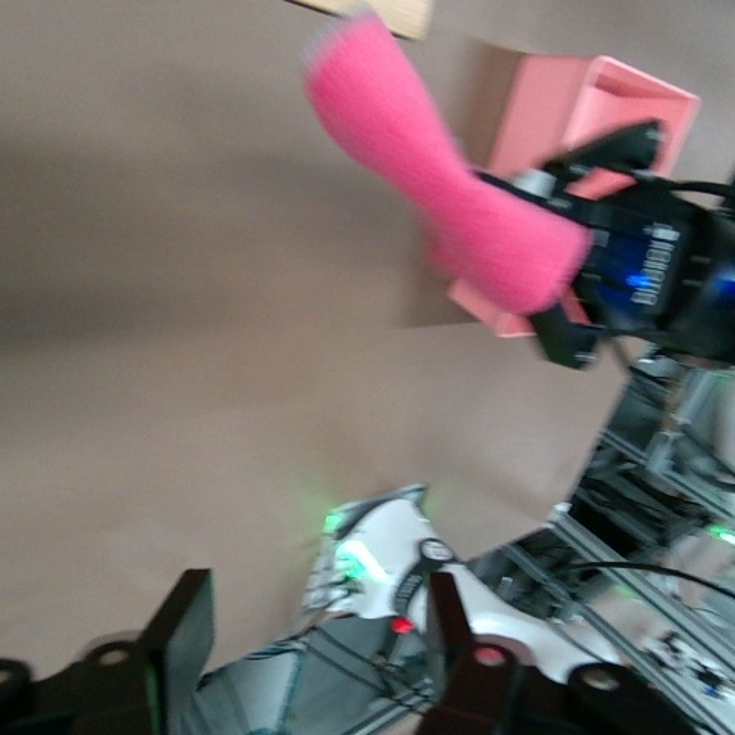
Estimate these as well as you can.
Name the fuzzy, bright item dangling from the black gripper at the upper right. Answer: A pink sock
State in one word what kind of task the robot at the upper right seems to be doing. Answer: Sorting
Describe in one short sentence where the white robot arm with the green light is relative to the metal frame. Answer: The white robot arm is next to the metal frame.
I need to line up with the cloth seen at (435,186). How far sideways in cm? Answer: 4.0 cm right
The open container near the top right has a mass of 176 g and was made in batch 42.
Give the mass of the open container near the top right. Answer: 176 g
